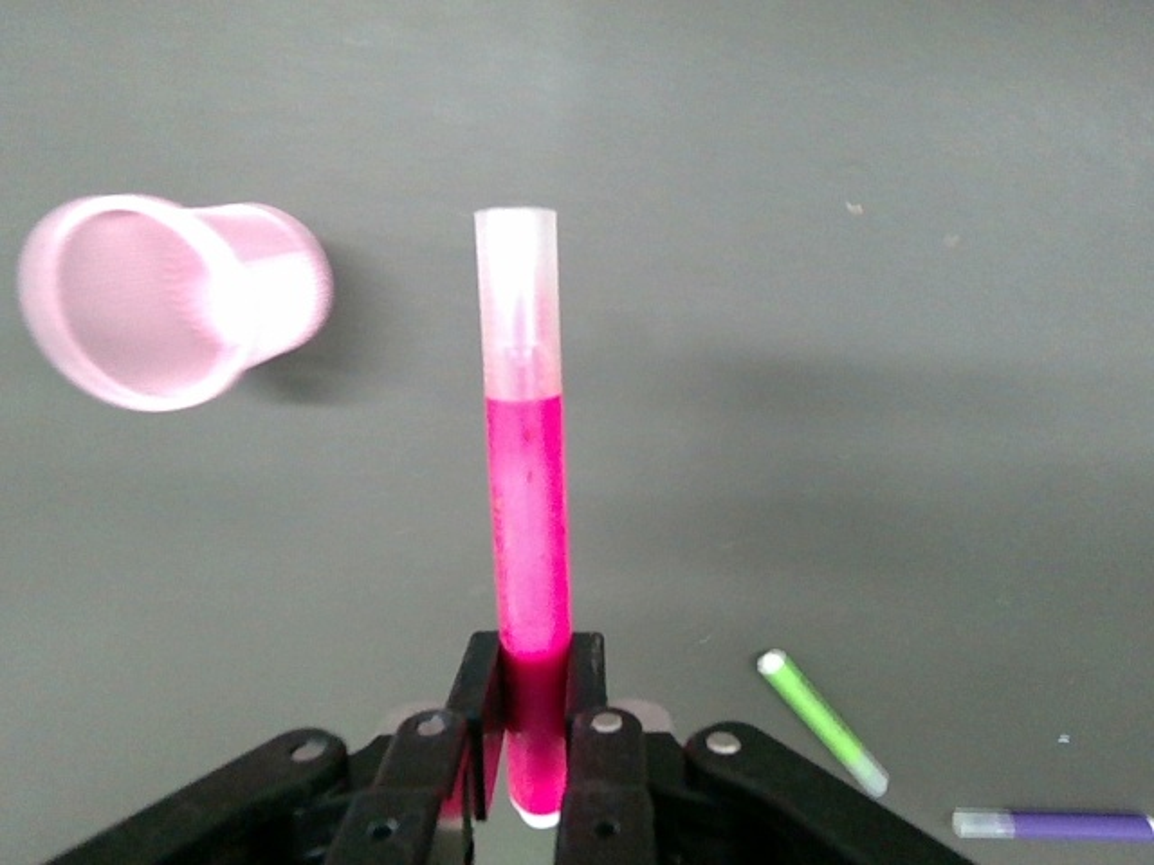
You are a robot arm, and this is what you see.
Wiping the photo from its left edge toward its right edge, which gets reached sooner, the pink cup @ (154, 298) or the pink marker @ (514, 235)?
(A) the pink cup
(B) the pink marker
A
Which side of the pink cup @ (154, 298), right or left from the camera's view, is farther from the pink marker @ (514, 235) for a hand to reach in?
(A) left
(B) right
A
